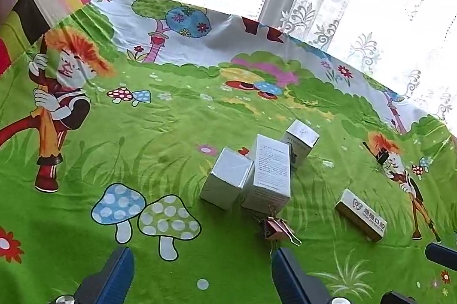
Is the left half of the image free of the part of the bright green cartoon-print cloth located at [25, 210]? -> no
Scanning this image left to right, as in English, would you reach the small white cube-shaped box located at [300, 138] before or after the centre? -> after
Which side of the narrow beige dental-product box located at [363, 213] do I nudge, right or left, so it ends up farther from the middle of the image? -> left
